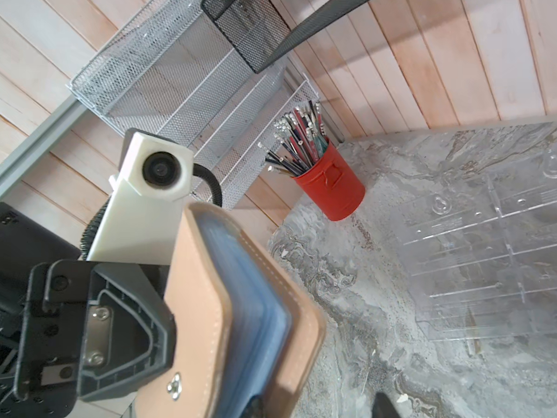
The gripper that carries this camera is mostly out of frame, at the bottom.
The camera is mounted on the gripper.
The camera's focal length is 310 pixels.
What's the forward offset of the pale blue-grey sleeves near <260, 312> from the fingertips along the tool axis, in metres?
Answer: 0.015m
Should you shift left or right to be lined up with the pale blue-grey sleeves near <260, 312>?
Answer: left
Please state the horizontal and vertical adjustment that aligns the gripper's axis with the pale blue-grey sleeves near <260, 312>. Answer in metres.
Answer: left 0.020m, up 0.023m
